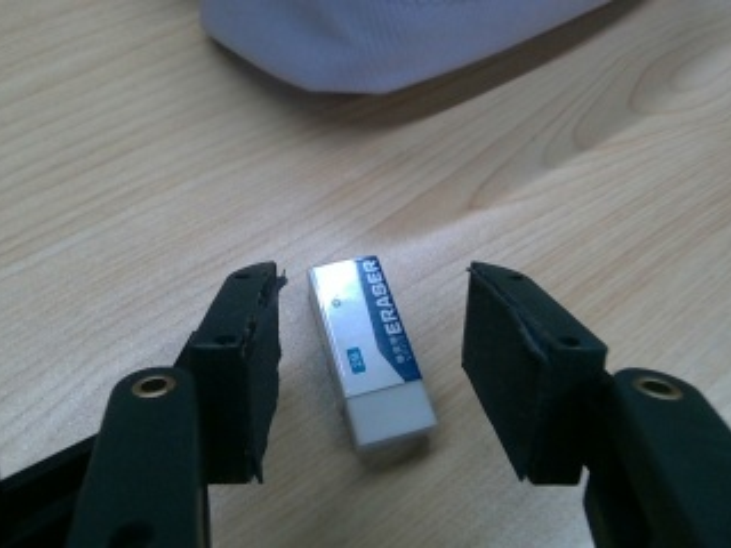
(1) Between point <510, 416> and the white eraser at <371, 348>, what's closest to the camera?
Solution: Point <510, 416>.
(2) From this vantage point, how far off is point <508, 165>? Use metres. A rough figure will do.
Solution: About 0.16 metres.
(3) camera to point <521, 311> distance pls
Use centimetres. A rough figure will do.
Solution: About 8 centimetres.
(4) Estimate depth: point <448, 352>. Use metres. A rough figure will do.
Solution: About 0.12 metres.
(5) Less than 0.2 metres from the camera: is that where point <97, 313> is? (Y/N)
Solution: Y.
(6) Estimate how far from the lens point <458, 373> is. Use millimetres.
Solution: About 122 millimetres.
